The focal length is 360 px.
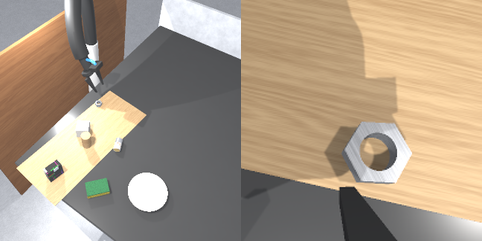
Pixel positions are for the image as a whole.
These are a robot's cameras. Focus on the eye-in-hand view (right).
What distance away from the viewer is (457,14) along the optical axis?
247 mm

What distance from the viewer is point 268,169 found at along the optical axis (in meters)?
0.204

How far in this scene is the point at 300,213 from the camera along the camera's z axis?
20.3 cm

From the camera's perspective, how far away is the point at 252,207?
19.9 cm

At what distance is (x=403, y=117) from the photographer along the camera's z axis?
0.738 feet

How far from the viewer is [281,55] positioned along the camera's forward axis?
0.220 m

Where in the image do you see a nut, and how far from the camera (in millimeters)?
(393, 146), 208 millimeters

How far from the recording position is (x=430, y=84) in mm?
233

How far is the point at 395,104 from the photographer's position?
226mm
